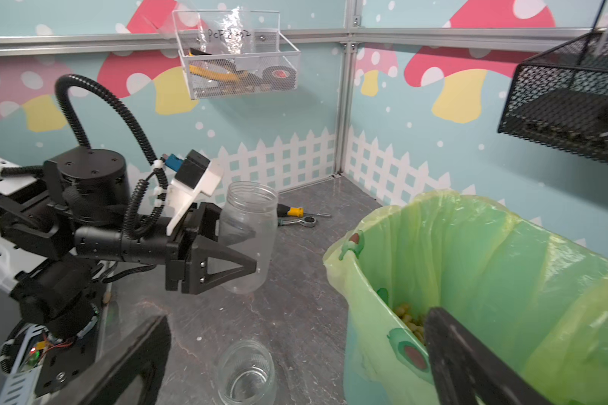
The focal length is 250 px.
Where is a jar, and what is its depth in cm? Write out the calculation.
Location: (247, 220)
Edge pixels: (218, 233), (273, 242)
Size in the image = √((273 − 218)² + (242 − 233)²) = 56 px
Physical size ≈ 7.0 cm
Distance = focal length × physical size / size in the image = 250 × 7.0 / 56 = 31.2 cm
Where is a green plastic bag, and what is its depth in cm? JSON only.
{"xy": [562, 310], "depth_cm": 24.5}
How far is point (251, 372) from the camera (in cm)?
39.8
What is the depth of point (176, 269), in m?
0.289
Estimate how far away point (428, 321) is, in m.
0.093
